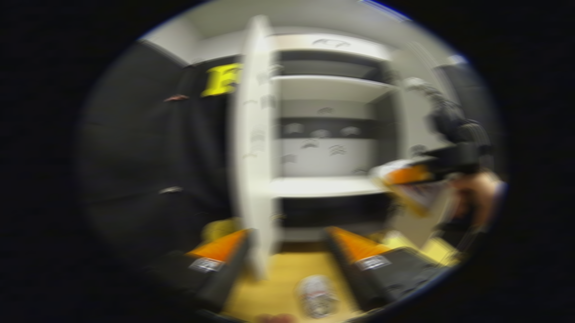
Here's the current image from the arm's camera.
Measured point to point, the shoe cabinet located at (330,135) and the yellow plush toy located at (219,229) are 0.753 m apart.
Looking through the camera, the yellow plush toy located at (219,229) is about 0.565 m away.
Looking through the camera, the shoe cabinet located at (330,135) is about 0.672 m away.
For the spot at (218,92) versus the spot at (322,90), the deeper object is the spot at (218,92).
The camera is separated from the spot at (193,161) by 0.818 m.
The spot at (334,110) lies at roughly 0.655 m from the camera.
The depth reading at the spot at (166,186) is 0.670 m.
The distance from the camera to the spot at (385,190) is 0.406 m.
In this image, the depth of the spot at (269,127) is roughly 0.358 m.
